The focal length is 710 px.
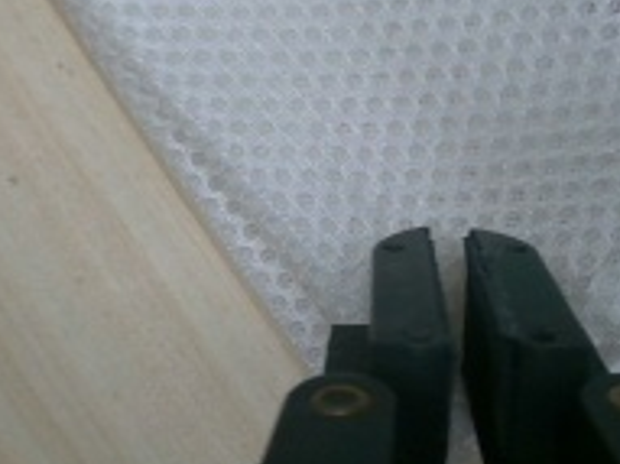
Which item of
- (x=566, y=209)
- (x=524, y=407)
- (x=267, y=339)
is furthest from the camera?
(x=267, y=339)

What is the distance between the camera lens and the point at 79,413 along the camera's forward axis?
0.402 ft

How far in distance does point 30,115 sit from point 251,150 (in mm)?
41

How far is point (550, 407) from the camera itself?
67 mm

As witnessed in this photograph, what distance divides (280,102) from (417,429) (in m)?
0.069

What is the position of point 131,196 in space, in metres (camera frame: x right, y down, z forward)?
(-0.030, -0.006, 0.126)

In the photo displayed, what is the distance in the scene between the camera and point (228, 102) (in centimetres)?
12.2

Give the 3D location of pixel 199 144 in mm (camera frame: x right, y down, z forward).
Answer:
(-18, -15, 122)

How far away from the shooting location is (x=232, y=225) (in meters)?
0.121

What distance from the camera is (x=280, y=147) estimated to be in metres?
0.120

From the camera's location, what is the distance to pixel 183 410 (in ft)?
0.394

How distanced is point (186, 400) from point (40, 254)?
3.6cm

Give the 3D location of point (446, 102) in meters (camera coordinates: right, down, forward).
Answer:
(0.023, -0.022, 0.116)

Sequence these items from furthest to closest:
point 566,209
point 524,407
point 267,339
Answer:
point 267,339 > point 566,209 > point 524,407

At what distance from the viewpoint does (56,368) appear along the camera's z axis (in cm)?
12.4

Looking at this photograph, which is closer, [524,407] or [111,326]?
[524,407]

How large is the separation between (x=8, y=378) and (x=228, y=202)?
1.89 inches

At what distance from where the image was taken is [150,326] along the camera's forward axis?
12.3cm

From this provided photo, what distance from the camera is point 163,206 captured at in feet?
0.409

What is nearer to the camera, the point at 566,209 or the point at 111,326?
the point at 566,209

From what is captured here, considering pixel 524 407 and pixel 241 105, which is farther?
pixel 241 105

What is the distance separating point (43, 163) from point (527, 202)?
0.083 meters
